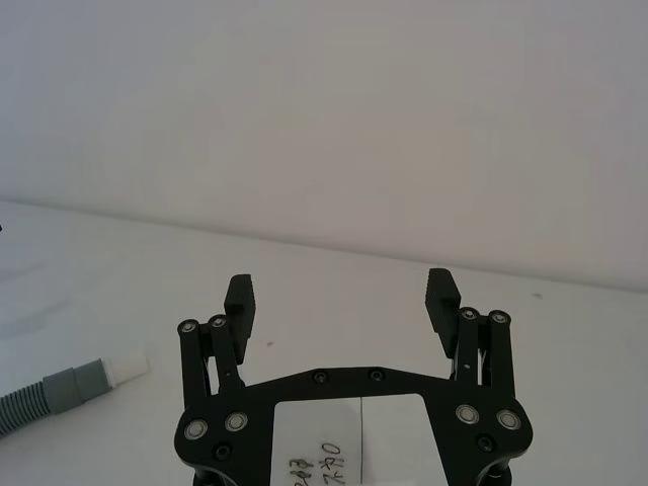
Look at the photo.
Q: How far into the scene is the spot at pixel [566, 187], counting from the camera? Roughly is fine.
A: Close to 14 in.
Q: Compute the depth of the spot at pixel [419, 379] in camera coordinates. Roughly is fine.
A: It's roughly 5 in from the lens.
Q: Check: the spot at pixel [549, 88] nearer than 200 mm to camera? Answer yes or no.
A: No
